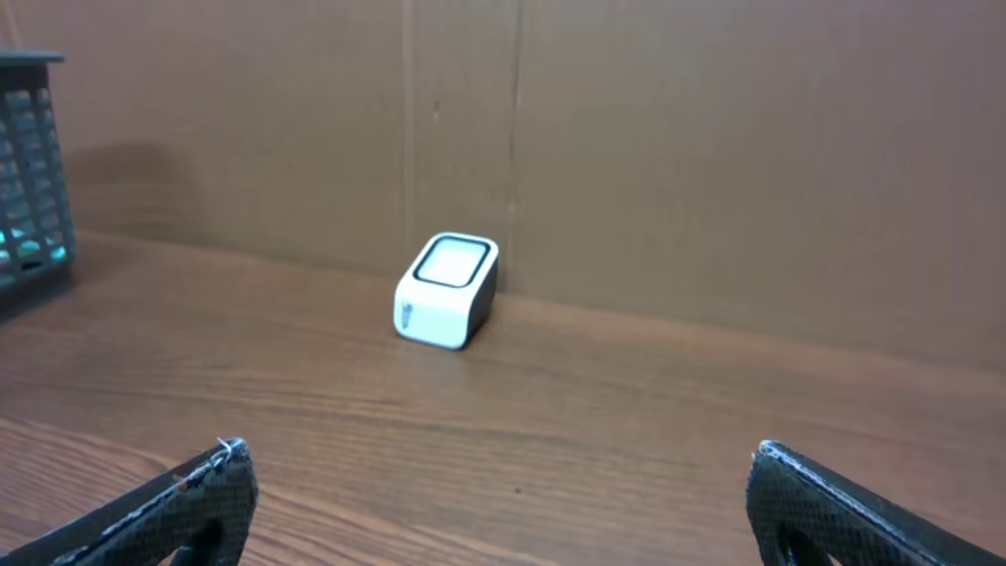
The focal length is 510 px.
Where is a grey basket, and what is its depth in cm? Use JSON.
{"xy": [36, 227], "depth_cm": 58.7}
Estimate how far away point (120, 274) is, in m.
0.708
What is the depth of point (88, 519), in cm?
6.4
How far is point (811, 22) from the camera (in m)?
0.498
